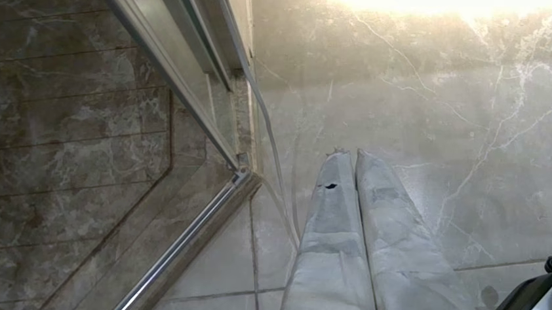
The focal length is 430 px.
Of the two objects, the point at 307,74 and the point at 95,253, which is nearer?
the point at 95,253

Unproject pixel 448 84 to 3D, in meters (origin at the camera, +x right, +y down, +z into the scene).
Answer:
(0.279, -0.115, 0.676)

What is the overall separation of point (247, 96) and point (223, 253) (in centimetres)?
24.2

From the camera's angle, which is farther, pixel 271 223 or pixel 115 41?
pixel 115 41

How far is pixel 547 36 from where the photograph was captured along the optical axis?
683mm

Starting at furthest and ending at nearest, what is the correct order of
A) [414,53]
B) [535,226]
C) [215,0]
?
[414,53], [535,226], [215,0]

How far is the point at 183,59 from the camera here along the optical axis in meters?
0.453

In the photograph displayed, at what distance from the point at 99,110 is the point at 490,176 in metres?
0.617

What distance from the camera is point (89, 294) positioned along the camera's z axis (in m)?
0.598

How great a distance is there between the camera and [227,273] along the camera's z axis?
61.3 centimetres

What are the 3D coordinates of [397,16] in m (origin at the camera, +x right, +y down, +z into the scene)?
(0.208, -0.236, 0.725)

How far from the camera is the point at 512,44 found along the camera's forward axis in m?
0.685

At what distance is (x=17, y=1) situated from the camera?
2.580 feet

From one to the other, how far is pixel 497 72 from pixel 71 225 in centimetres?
70.0

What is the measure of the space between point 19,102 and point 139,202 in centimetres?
26.8

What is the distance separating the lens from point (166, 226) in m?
0.613

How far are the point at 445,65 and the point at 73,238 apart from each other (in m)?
0.631

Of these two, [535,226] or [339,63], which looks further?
[339,63]

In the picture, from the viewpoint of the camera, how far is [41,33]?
2.496 ft

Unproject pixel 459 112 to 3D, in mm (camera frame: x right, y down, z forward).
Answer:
(292, -67, 658)

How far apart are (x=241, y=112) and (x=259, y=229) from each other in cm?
18.2

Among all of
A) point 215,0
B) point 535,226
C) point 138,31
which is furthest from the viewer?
point 535,226

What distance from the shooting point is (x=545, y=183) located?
1.996 ft
